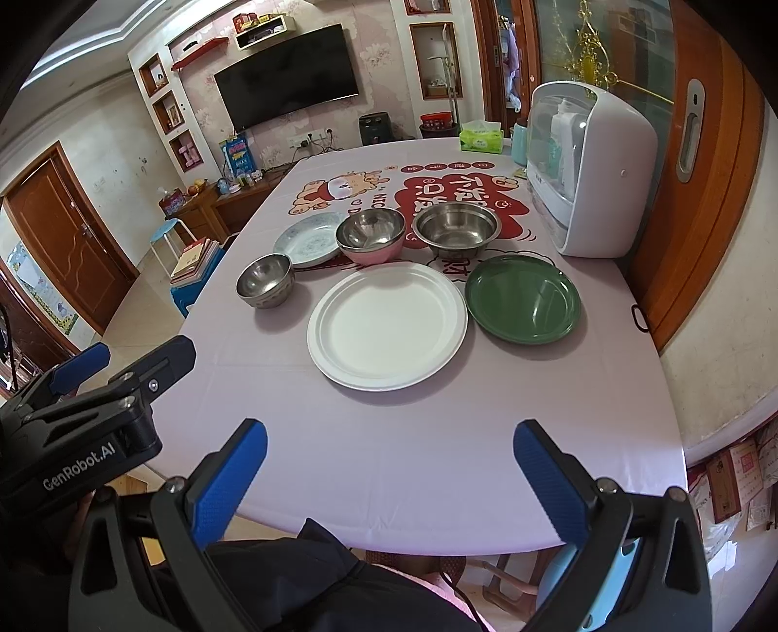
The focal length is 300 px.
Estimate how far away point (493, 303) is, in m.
0.408
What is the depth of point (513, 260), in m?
0.440
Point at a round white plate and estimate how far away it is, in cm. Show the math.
Position in the image: (390, 325)
Edge pixels: (310, 352), (464, 301)
Size in the image = √((464 − 310)² + (352 − 301)²) = 162 px
True size ≈ 22.7 cm
Distance = focal length × true size / size in the image = 300 × 22.7 / 162 = 42.0 cm
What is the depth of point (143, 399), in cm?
8.0
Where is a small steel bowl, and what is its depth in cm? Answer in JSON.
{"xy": [263, 272], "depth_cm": 50.1}
